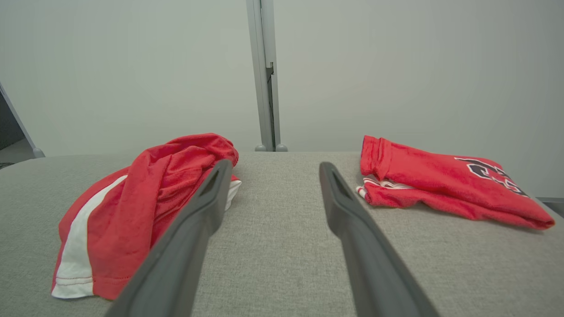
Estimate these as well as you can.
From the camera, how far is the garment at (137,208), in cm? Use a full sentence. The garment at (137,208) is at a depth of 19.7 centimeters.
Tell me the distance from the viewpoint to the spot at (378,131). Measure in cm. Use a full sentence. From the lens, the spot at (378,131) is about 68.0 centimeters away.
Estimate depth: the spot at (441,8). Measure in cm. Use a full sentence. Seen from the camera, the spot at (441,8) lies at a depth of 51.4 centimeters.
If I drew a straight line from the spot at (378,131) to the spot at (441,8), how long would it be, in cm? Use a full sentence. The straight-line distance between the spot at (378,131) and the spot at (441,8) is 33.2 centimeters.
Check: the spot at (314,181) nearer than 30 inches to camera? Yes.
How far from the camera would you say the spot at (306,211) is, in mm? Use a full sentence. The depth of the spot at (306,211) is 276 millimeters.
